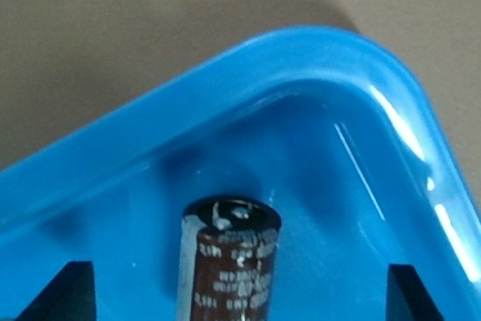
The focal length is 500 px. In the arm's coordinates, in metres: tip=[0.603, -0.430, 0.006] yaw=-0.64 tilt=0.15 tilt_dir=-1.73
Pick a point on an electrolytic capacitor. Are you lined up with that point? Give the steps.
Electrolytic capacitor: at (231, 285)
Going straight down, the gripper lands at: (240, 291)
Gap right in the image ≈ -0.002 m
Gap up in the image ≈ 0.016 m
Image right, in the arm's axes = (cos(yaw), sin(yaw)) = (cos(-0.64), sin(-0.64)) = (0.802, -0.597)
Image up, in the arm's axes = (-sin(yaw), cos(yaw)) = (0.597, 0.802)
Move = gap right * image right + gap up * image up = -0.002 * (0.802, -0.597) + 0.016 * (0.597, 0.802) = (0.008, 0.014) m
New position = tip + move = (0.603, -0.430) + (0.008, 0.014) = (0.611, -0.416) m
Length of the move = sqrt(0.008^2 + 0.014^2) = 0.016 m
Lined up (within 0.02 m)? 0.016 < 0.02, so yes
